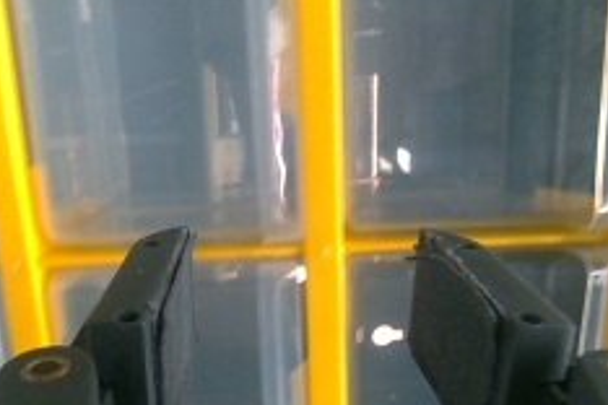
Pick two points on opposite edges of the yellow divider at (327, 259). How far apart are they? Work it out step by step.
Real size ≈ 1.3 cm
Opposite edges: (304, 260), (345, 259)
Apparent size = √((345 - 304)² + (260 - 259)²) = 41 px
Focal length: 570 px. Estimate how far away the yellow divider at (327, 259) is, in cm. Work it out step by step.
Depth = focal length × real size / apparent size = 570 × 1.3 / 41 = 18.1 cm
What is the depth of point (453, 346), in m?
0.094
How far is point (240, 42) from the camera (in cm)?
16.2
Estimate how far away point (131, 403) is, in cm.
8.0
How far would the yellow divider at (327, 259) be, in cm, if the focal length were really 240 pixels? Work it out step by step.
Depth = focal length × real size / apparent size = 240 × 1.3 / 41 = 7.6 cm
